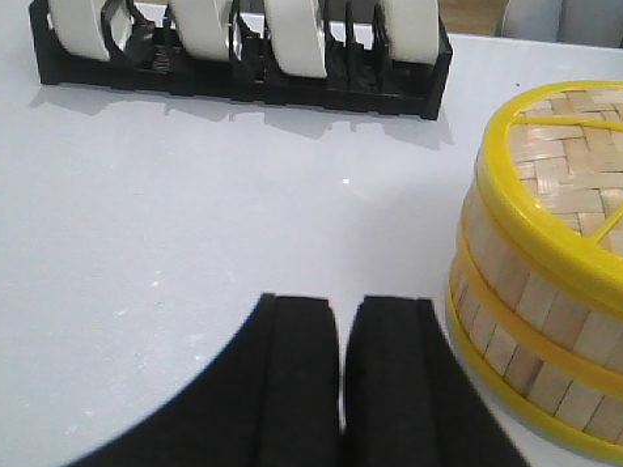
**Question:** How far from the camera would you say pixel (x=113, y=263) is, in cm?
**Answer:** roughly 47.5 centimetres

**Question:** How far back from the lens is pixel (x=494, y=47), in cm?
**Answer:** roughly 82.7 centimetres

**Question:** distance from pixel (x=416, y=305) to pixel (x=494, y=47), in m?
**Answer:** roughly 0.791 metres

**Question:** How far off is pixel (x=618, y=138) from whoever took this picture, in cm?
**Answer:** roughly 36.6 centimetres

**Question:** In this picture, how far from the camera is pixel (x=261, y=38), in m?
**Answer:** roughly 0.722 metres

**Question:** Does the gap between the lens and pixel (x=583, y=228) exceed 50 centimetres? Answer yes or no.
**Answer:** no

